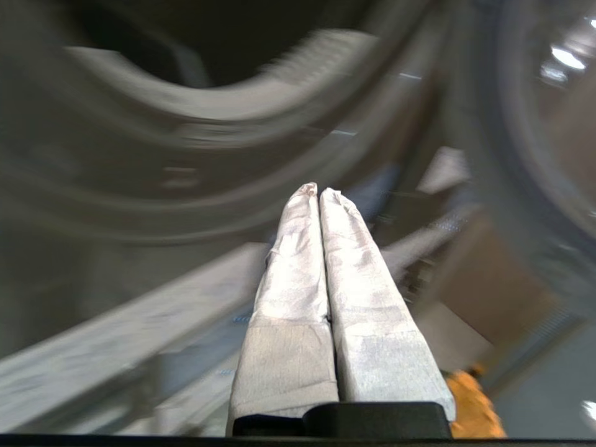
Euclidean the surface at 203,379–the surface at 349,73: 17.7 inches
proximity winner the surface at 304,67 vs the surface at 203,379: the surface at 304,67
dist the surface at 128,187 to the surface at 304,67: 9.0 inches
estimated 3D distance, the surface at 36,171 to the surface at 222,284: 9.8 inches
